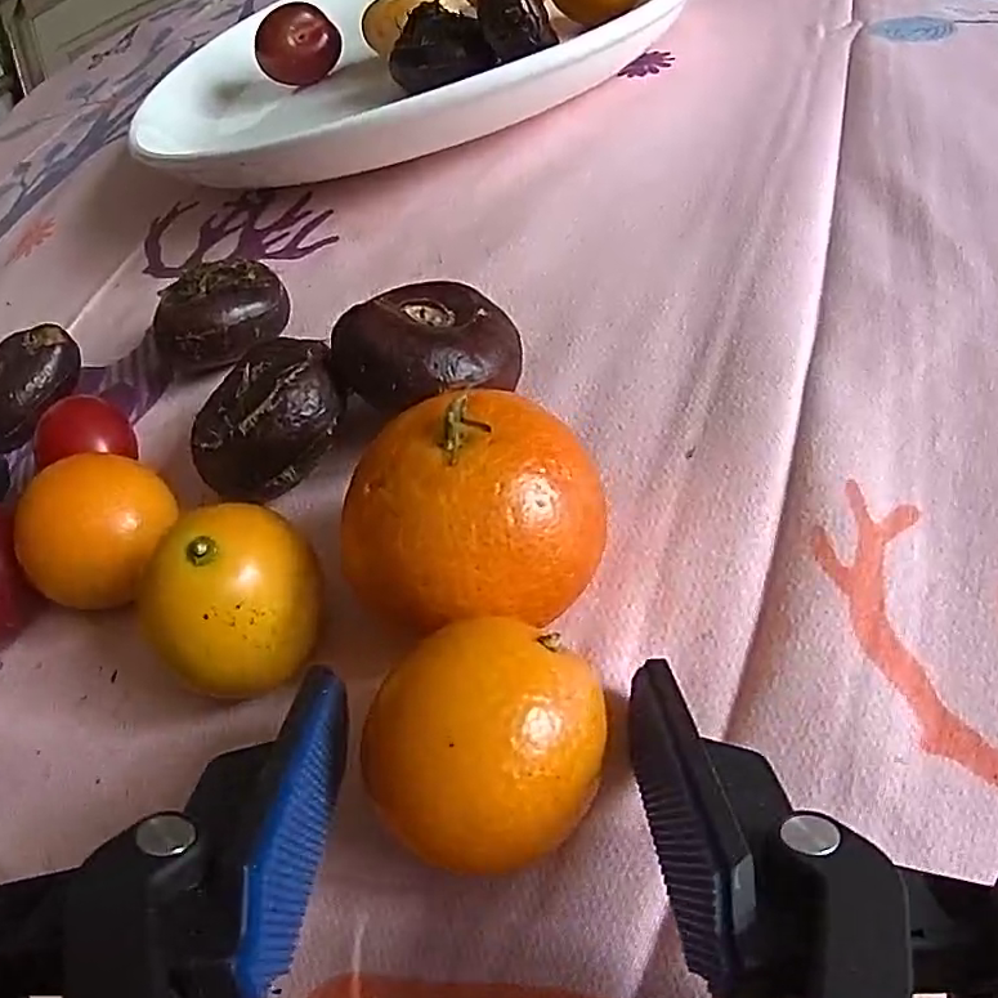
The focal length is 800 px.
<question>2cm of clearance, enough for the orange near <482, 750>? Reply YES or NO.</question>
<answer>NO.</answer>
<question>What distance separates the white plate near <216, 122> from the small red fruit near <81, 425>, in centimeters?</question>
<answer>21.6</answer>
